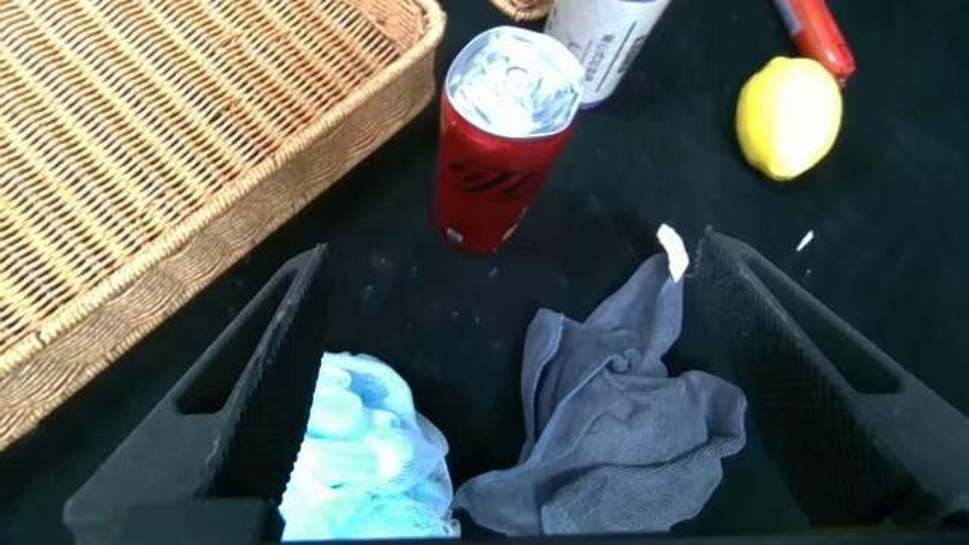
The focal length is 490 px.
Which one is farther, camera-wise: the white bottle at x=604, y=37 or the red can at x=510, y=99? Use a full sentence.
Looking at the white bottle at x=604, y=37 and the red can at x=510, y=99, the one further back is the white bottle.
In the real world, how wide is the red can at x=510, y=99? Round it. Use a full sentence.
Edge to edge, the red can at x=510, y=99 spans 5 centimeters.
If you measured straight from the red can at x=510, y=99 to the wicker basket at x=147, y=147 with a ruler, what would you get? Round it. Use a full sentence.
The vector from the red can at x=510, y=99 to the wicker basket at x=147, y=147 has a length of 25 centimeters.
